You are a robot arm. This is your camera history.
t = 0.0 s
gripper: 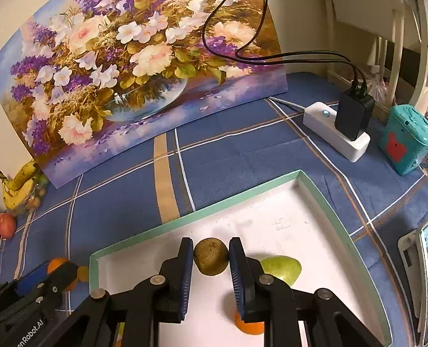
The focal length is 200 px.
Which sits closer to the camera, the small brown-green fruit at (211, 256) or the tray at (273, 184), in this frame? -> small brown-green fruit
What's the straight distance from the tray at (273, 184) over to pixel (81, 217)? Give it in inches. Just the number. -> 12.5
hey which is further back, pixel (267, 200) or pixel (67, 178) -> pixel (67, 178)
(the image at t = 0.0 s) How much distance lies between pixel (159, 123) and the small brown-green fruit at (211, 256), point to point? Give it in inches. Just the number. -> 12.1
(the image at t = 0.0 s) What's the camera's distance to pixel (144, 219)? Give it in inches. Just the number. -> 9.7
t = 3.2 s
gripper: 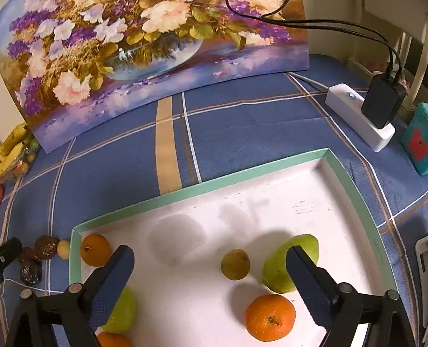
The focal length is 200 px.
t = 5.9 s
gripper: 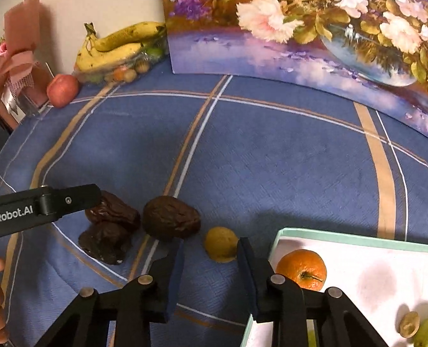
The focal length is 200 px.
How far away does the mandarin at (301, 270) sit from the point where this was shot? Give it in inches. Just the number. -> 3.9
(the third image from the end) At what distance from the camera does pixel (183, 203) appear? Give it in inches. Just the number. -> 9.8
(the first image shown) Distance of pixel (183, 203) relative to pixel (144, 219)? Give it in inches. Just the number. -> 2.3
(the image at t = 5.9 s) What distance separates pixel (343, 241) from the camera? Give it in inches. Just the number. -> 4.4
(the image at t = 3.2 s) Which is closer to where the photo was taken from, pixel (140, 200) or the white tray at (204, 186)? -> white tray at (204, 186)
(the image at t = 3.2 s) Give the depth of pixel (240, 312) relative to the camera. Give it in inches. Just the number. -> 5.1
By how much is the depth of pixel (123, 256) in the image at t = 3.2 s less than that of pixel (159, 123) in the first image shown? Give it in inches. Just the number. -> 10.6
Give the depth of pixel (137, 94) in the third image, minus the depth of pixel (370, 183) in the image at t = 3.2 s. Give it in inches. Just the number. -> 4.0
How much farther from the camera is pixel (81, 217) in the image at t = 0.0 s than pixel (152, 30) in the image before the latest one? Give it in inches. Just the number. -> 1.9
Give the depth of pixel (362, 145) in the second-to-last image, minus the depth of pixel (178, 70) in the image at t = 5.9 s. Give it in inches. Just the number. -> -3.3
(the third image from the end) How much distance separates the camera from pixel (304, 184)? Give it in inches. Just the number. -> 8.3
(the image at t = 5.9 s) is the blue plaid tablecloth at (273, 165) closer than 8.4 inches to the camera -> yes
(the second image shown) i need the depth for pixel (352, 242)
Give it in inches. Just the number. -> 5.6
